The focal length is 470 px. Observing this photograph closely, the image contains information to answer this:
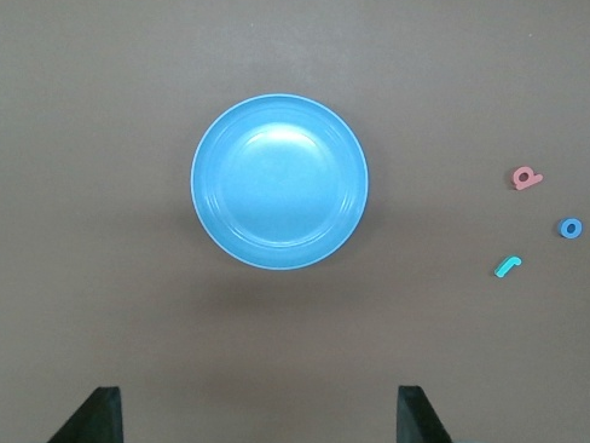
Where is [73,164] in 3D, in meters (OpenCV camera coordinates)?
(-0.259, -0.067, 0.543)

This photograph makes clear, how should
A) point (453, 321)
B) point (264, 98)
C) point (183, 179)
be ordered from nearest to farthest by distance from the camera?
point (264, 98) < point (183, 179) < point (453, 321)

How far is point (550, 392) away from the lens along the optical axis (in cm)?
60.7

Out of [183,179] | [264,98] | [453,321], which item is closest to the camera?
[264,98]

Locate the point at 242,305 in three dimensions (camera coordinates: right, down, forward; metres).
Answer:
(-0.065, 0.104, 0.579)

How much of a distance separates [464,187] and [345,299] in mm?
196

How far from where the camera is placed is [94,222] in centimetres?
55.6

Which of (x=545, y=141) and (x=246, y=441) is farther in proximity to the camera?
(x=246, y=441)

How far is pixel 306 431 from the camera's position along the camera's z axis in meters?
0.61

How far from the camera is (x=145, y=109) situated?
0.53 metres

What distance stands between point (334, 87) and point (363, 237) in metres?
0.18

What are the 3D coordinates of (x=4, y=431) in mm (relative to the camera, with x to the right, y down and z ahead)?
(-383, 276, 609)

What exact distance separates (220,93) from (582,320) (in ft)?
1.72

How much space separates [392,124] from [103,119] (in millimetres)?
332

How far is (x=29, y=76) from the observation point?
0.52 meters

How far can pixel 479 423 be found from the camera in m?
0.61

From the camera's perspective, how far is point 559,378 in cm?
60.3

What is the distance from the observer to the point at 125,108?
0.53 metres

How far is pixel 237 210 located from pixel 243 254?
5.3 cm

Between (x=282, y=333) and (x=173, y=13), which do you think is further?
(x=282, y=333)

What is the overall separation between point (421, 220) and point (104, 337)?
0.42m

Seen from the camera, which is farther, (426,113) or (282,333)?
(282,333)

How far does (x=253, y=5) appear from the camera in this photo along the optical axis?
512 mm
